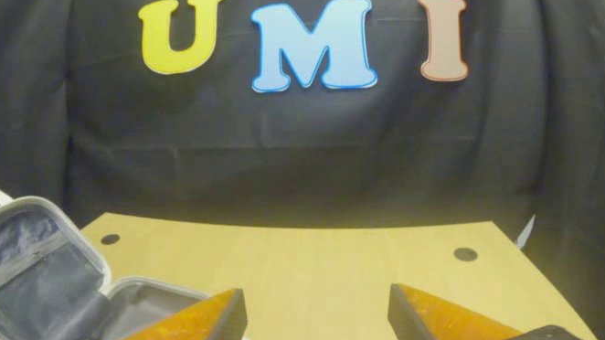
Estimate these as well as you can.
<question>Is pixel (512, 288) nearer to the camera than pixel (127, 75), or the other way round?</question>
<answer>pixel (512, 288)</answer>
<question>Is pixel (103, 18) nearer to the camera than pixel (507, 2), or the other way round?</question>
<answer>pixel (507, 2)</answer>
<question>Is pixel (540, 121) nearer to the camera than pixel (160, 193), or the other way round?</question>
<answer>pixel (540, 121)</answer>
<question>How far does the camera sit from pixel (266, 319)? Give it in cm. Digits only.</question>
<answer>39.4</answer>
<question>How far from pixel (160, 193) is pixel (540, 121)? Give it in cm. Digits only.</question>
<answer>119.0</answer>
